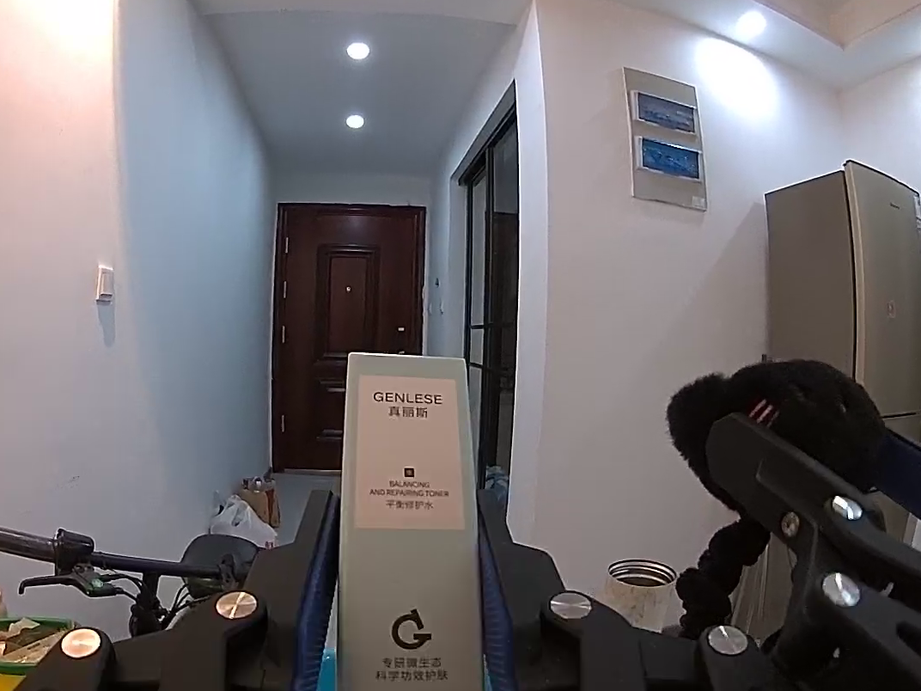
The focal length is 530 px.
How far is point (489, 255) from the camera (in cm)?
268.6
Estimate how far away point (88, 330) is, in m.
1.14
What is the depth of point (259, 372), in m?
3.50
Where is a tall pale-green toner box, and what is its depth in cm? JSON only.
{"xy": [408, 536], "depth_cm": 9.8}
